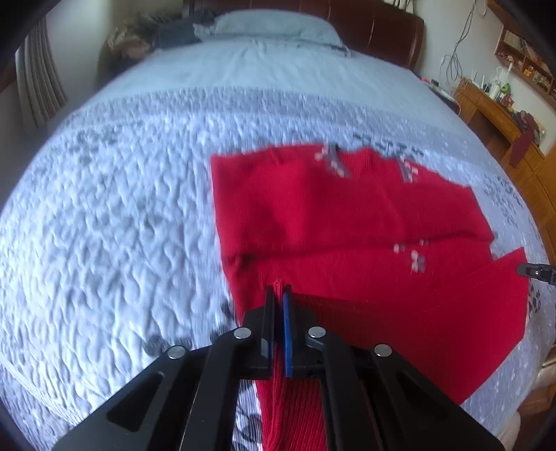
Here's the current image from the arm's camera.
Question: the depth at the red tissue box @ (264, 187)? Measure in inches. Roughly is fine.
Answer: This photo doesn't show any red tissue box.

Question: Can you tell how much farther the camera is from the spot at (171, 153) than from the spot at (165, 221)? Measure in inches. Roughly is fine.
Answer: 2 inches.

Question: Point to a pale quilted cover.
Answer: (121, 207)

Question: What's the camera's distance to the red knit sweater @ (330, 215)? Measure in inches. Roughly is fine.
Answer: The red knit sweater @ (330, 215) sits about 9 inches away.

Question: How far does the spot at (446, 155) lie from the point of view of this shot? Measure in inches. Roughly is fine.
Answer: It's roughly 16 inches from the lens.

